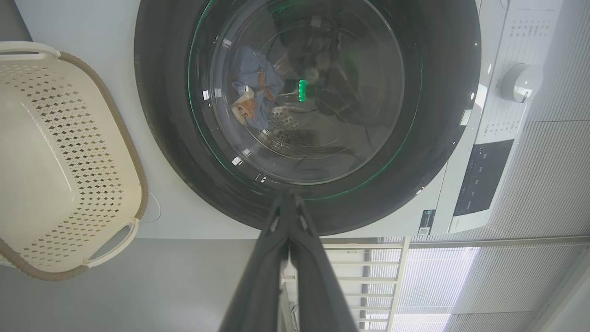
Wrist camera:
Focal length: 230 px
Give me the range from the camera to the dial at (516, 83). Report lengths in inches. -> 12.2 inches.
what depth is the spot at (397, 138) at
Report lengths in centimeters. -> 34.9 centimeters.
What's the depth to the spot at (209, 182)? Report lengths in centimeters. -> 38.4 centimeters.
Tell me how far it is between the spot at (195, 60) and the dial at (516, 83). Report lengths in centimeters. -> 46.6 centimeters.
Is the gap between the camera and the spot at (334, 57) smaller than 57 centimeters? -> Yes.
